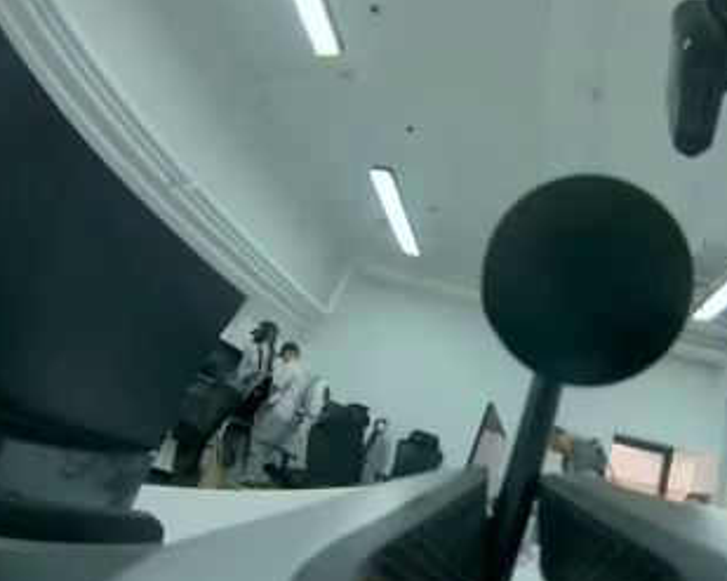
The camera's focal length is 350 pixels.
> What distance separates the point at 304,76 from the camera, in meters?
approximately 3.32 meters
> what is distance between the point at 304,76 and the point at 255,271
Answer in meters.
approximately 2.17 meters
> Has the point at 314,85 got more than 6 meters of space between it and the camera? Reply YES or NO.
NO
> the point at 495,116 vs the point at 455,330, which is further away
the point at 455,330
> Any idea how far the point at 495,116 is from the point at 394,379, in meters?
approximately 3.13 meters
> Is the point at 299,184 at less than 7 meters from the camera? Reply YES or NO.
YES
